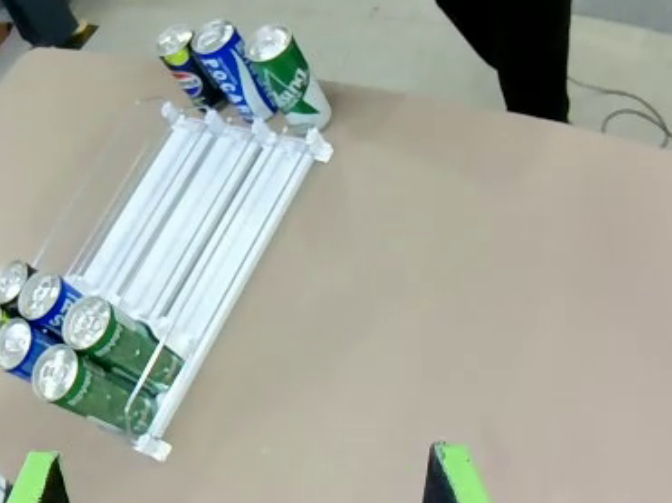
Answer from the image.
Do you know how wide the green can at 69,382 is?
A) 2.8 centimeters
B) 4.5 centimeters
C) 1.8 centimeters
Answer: B
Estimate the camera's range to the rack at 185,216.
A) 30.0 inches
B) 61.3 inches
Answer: A
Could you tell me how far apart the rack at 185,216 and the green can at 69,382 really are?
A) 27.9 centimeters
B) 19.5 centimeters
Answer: A
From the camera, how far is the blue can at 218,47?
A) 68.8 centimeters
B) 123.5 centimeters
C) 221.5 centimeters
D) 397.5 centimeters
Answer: A
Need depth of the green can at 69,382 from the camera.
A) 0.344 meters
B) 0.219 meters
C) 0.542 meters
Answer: C
